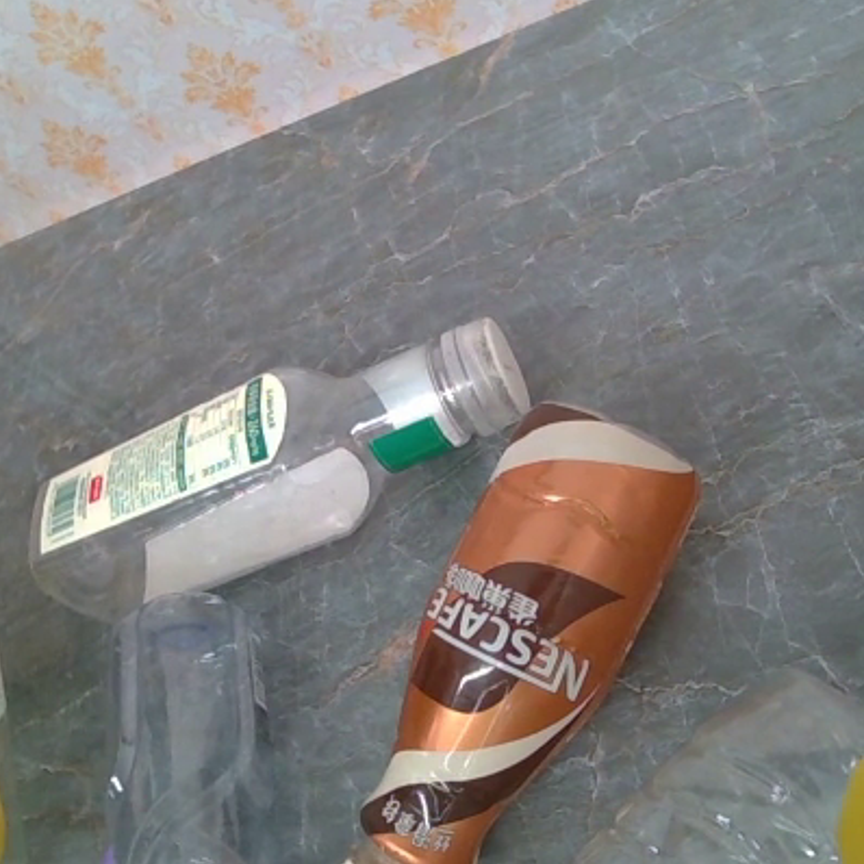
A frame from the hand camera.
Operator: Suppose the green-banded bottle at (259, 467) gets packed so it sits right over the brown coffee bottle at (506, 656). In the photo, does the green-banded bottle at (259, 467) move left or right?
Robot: right
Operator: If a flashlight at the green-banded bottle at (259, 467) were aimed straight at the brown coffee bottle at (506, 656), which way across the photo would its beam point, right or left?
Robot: right
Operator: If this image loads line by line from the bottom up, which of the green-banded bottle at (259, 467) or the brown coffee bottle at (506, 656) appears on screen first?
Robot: the brown coffee bottle
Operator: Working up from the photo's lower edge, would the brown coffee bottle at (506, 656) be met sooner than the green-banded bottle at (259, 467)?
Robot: yes
